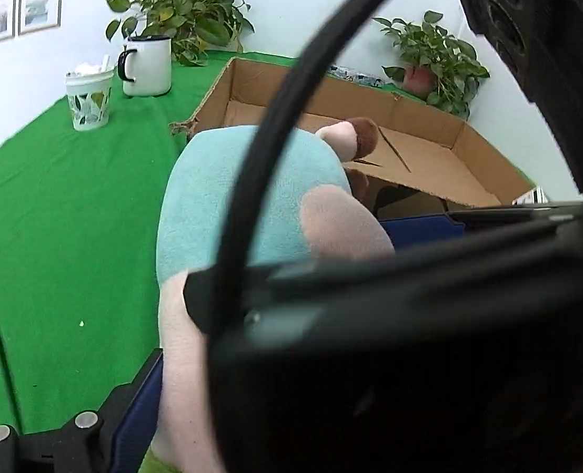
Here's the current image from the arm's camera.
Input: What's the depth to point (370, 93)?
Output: 0.467 m
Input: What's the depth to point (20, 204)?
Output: 0.217 m
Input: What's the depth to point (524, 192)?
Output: 0.397 m
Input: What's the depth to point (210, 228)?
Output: 0.123 m
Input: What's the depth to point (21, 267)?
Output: 0.169 m
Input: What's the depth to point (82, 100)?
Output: 0.317 m
